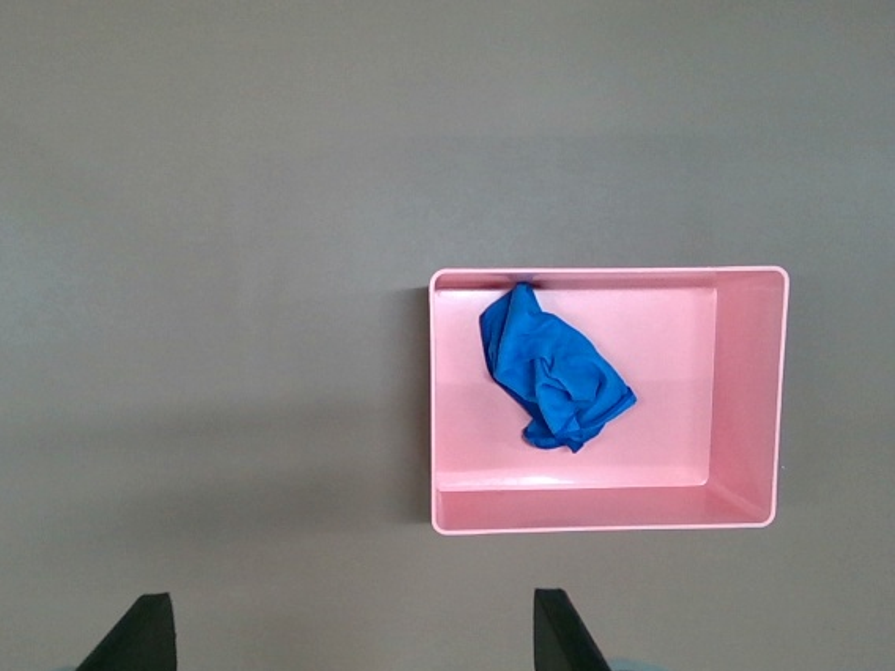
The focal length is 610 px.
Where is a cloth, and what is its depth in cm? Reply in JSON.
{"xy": [539, 358], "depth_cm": 59.7}
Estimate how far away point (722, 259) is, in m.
0.636
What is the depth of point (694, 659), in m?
0.687
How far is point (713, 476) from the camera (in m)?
0.653
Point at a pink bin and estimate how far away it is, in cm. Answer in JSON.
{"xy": [694, 337], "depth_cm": 64.3}
